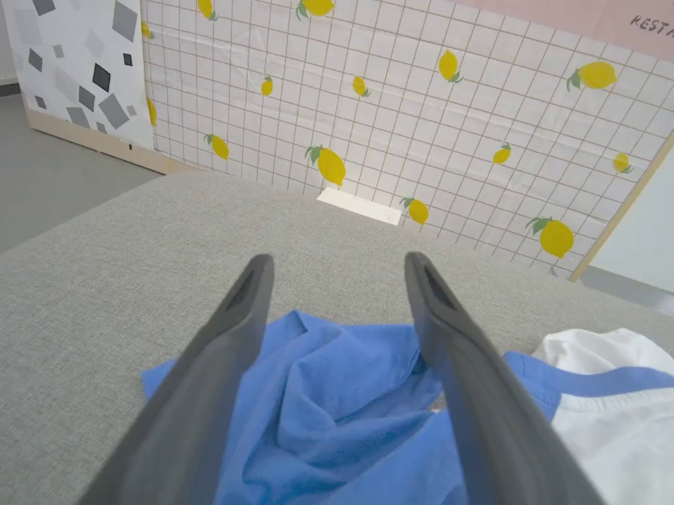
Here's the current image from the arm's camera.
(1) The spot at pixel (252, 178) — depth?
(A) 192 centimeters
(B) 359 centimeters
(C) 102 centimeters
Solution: C
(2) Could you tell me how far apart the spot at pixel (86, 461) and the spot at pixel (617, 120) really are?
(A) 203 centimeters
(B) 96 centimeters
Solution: B
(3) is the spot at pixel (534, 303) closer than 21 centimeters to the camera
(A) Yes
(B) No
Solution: B
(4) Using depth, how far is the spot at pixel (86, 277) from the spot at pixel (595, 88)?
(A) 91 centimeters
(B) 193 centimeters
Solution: A
